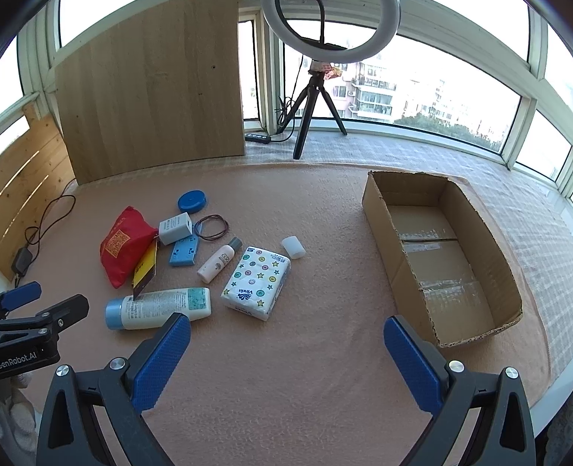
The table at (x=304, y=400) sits 18cm from the camera.
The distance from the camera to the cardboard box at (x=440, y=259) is 28cm.
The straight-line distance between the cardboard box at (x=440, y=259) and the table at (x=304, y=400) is 26cm.
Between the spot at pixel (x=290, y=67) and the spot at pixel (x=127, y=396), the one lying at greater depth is the spot at pixel (x=290, y=67).
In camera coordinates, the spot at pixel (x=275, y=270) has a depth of 25cm.
